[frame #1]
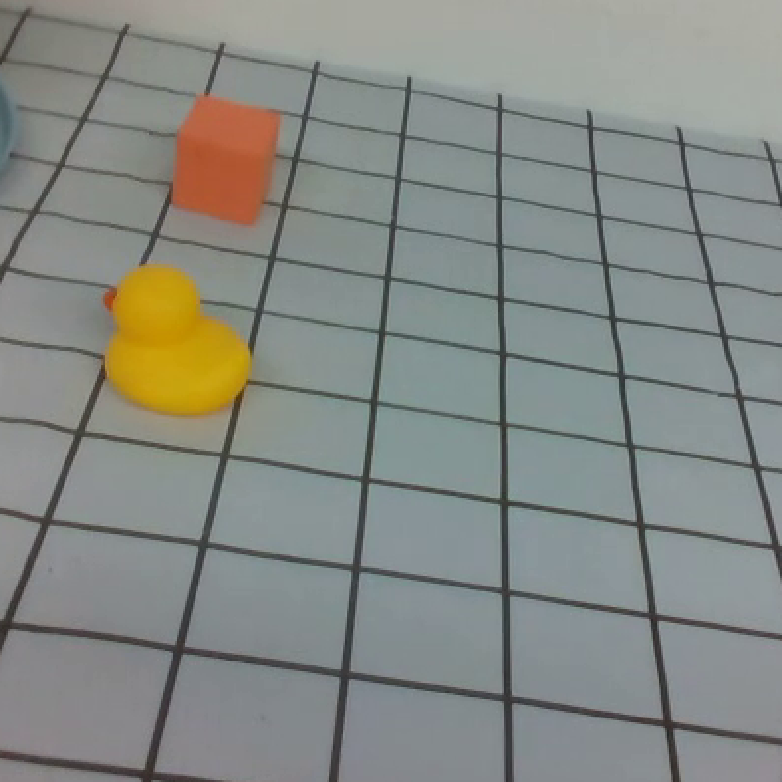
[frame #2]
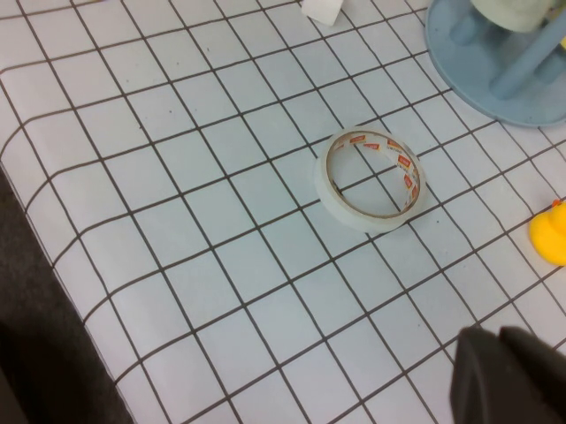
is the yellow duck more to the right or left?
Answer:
right
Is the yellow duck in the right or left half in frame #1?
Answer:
left
